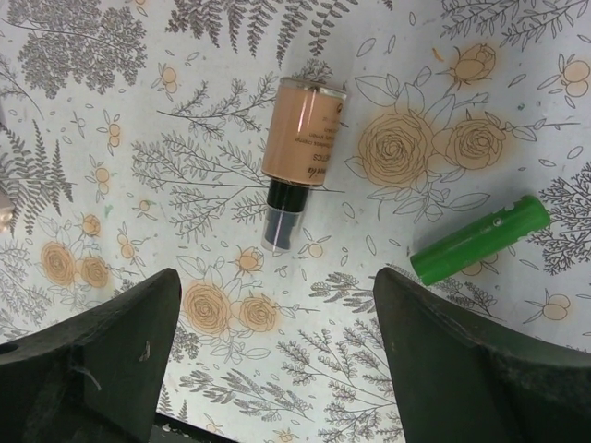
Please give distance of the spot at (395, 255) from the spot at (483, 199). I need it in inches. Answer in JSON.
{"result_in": 2.2}
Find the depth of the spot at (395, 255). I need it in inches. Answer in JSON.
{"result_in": 9.4}
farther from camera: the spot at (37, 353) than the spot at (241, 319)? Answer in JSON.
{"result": false}
